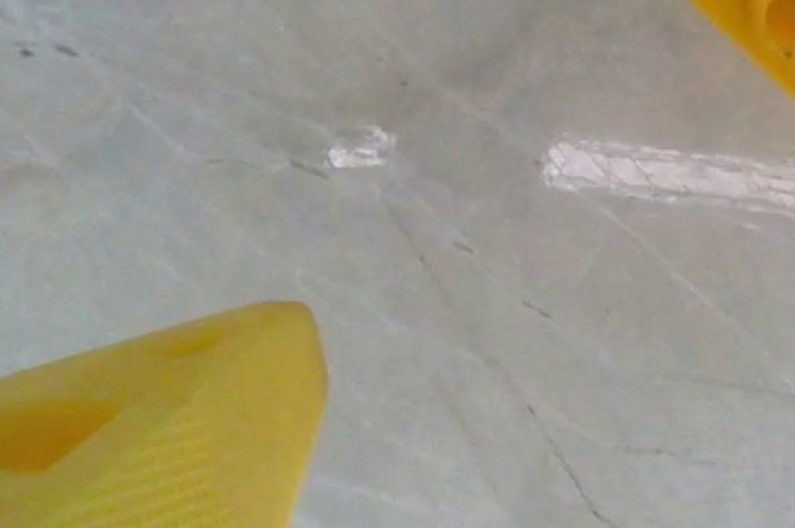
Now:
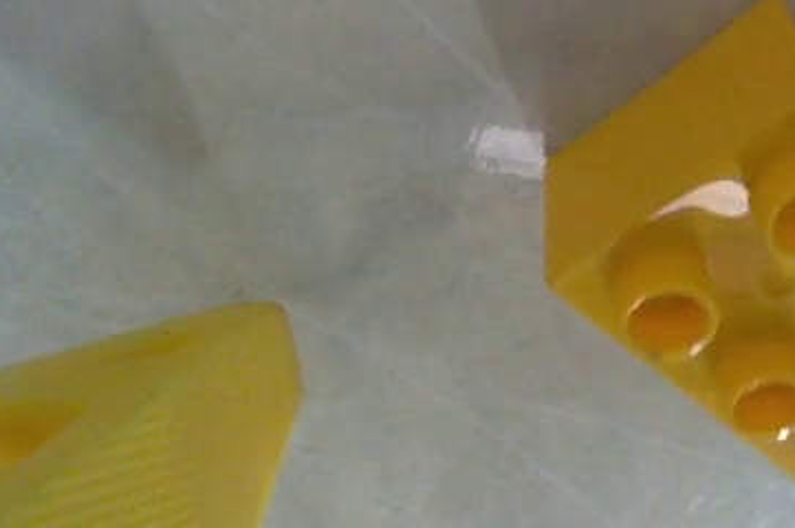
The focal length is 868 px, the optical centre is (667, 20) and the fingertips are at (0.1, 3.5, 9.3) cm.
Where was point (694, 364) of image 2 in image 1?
out of view
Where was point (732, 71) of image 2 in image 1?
out of view
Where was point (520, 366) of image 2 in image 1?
[655, 153]
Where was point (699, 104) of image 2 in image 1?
out of view
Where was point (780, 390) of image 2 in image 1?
out of view
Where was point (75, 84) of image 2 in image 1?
out of view
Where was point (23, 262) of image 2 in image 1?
[226, 52]
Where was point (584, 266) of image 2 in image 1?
out of view
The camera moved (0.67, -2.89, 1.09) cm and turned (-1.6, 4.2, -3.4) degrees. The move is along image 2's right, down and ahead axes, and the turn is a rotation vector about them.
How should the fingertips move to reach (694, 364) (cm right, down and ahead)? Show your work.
Same point in image 1: out of view, so can't triangulate
Depth: about 8.7 cm
Right of the camera = (x - centre x) * depth / focal length = (694 - 667) * 8.7 / 868 = 0.3 cm
Down from the camera = (y - centre y) * depth / focal length = (364 - 20) * 8.7 / 868 = 3.4 cm
Offset = (right, down, depth) - fingertips = (0.3, 3.4, 8.7) - (0.1, 3.5, 9.3) = (0.2, -0.1, -0.6) cm
Between the fingers? yes
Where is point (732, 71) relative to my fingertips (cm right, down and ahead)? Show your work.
Same point in image 1: out of view, so can't triangulate
Depth: about 8.6 cm
Right of the camera = (x - centre x) * depth / focal length = (732 - 667) * 8.6 / 868 = 0.6 cm
Down from the camera = (y - centre y) * depth / focal length = (71 - 20) * 8.6 / 868 = 0.5 cm
Offset = (right, down, depth) - fingertips = (0.6, 0.5, 8.6) - (0.1, 3.5, 9.3) = (0.5, -3.0, -0.7) cm
Between the fingers? no
